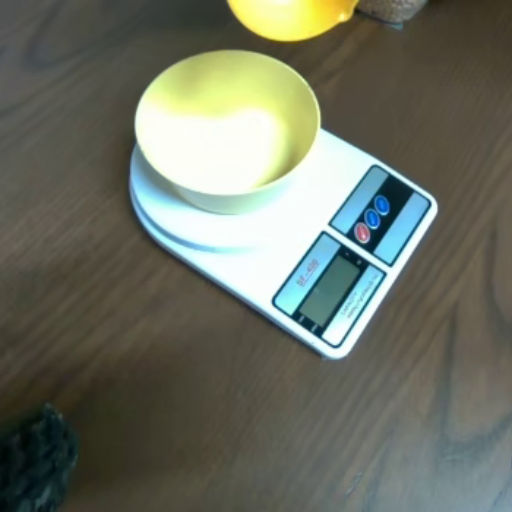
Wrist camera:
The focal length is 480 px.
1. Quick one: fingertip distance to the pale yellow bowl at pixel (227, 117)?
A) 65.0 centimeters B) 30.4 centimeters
B) 30.4 centimeters
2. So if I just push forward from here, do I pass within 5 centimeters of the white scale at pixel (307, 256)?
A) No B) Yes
A) No
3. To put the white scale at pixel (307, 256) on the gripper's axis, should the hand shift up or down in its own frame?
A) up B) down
B) down
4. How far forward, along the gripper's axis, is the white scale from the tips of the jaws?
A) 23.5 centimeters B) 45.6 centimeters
A) 23.5 centimeters
